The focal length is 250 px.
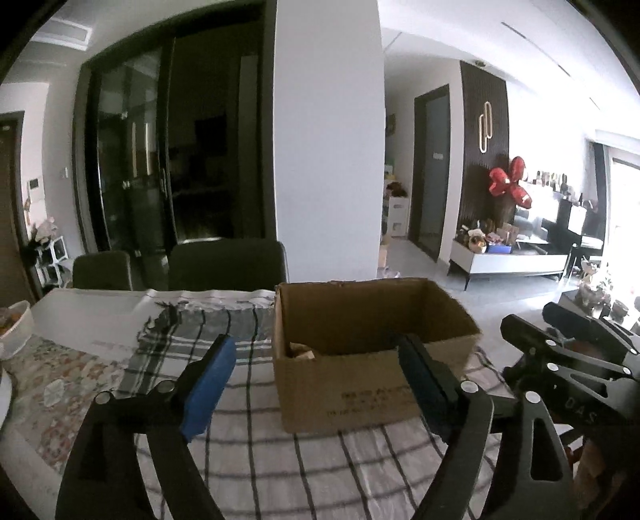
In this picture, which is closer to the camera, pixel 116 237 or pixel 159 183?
pixel 159 183

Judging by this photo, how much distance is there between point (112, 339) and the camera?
16.02 inches

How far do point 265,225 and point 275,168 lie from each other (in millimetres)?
322

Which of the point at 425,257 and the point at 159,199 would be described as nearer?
the point at 159,199

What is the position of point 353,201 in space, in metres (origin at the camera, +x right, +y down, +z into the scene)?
(0.200, -0.383, 1.299)

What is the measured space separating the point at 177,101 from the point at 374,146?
1.238 meters

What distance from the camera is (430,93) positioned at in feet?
7.188

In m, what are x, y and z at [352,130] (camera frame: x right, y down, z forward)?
(0.184, -0.743, 1.133)

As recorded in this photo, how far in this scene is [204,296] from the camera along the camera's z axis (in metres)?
0.588

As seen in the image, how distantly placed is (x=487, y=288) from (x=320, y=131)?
2130 mm

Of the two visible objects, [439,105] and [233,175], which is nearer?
[233,175]

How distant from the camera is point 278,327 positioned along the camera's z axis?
0.852ft

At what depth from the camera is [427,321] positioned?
0.357 m

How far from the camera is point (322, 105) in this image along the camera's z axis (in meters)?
1.063

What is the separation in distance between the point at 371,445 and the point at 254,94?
1.548m

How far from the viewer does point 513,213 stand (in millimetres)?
1942

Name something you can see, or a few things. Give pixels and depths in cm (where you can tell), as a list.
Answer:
- checked tablecloth (279, 461): 23.4 cm
- open cardboard box (371, 384): 23.3 cm
- snack packet (300, 352)
- white bowl (12, 332)

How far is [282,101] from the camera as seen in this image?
3.406ft
